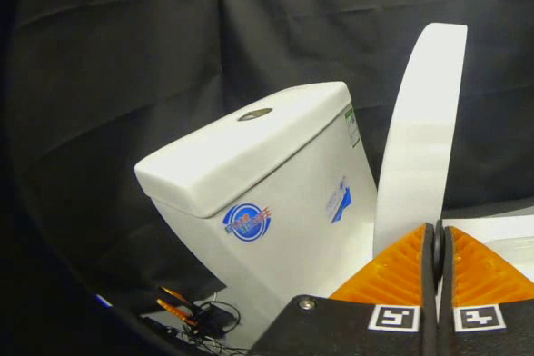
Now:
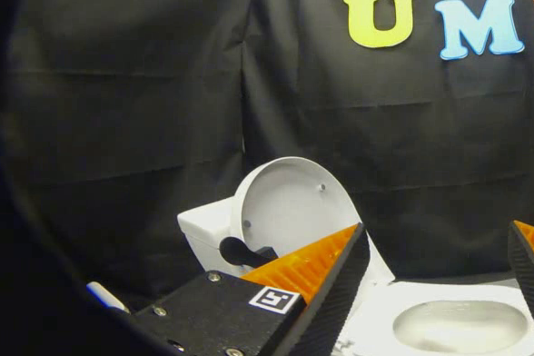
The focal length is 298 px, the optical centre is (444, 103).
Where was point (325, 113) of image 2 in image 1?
[320, 19]
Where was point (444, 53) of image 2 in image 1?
out of view
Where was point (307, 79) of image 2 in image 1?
out of view
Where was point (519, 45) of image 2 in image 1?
out of view
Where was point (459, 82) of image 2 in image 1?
out of view
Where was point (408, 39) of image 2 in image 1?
out of view
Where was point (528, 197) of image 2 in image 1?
out of view
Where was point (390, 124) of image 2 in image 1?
[396, 29]
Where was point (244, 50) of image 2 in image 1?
out of view
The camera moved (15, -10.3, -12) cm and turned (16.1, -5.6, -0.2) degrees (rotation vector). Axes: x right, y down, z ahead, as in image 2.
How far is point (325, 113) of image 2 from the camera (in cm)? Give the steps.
Same point in image 1: (320, 19)
Lens distortion: too large to triangulate
Estimated depth ≈ 114.7 cm
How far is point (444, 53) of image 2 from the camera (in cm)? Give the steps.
Same point in image 1: out of view, so can't triangulate
Estimated depth ≈ 125.0 cm
